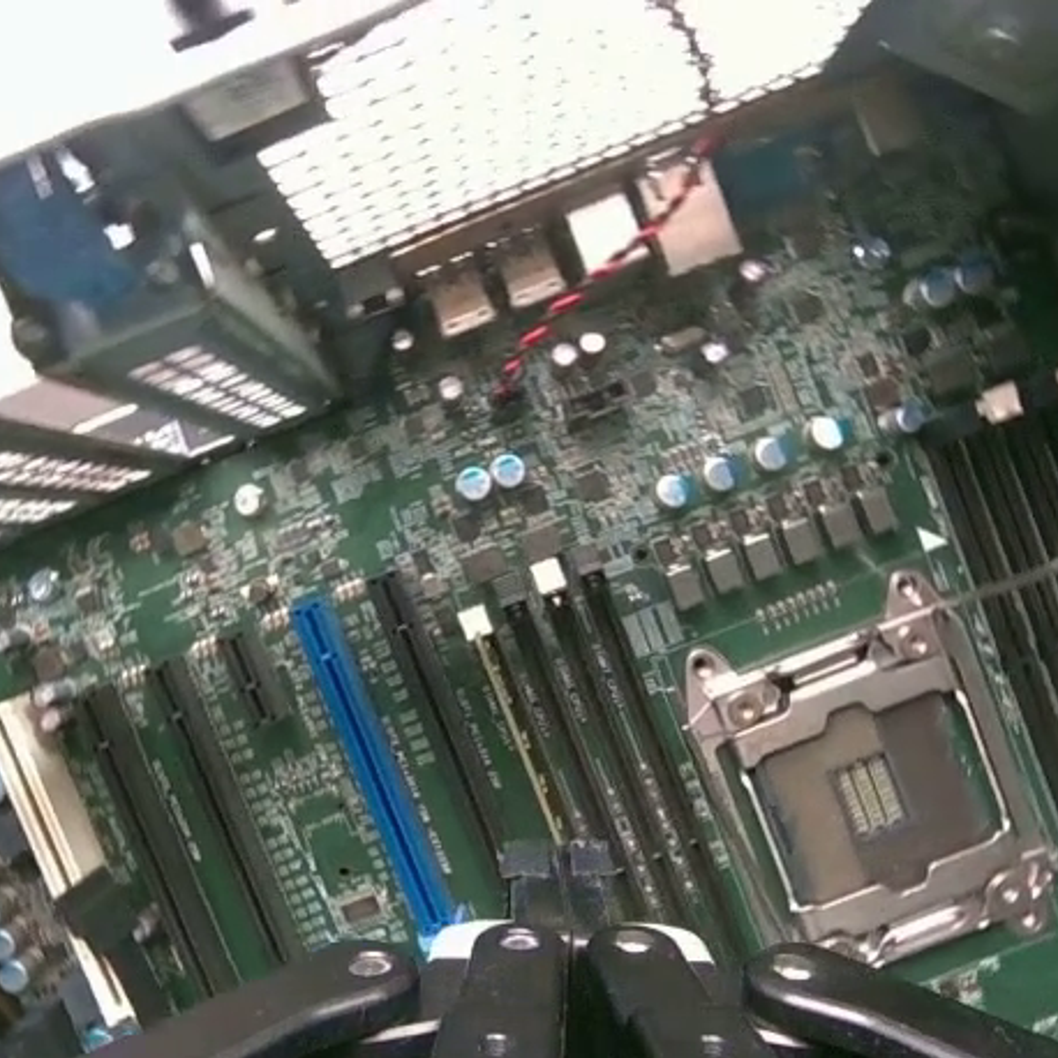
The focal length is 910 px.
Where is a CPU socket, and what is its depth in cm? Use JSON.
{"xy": [869, 795], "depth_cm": 23.7}
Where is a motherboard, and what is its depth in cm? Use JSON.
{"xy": [761, 594], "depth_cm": 23.5}
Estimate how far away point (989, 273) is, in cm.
22.9
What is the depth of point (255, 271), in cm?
15.8
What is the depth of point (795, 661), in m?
0.231
